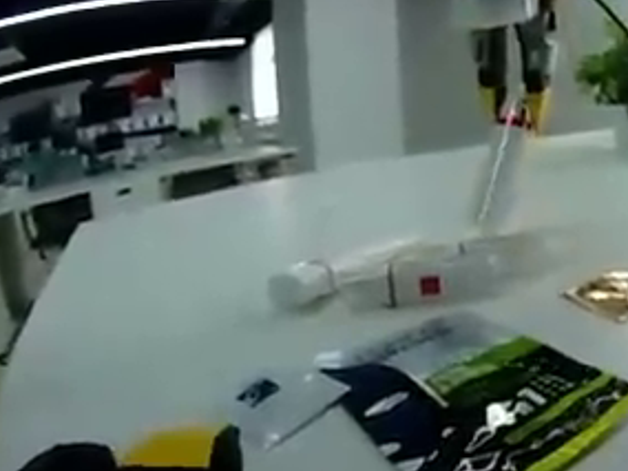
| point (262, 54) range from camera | 208.8 inches. |
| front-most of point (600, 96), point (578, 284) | Point (578, 284). |
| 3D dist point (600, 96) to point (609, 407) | 46.0 inches. |
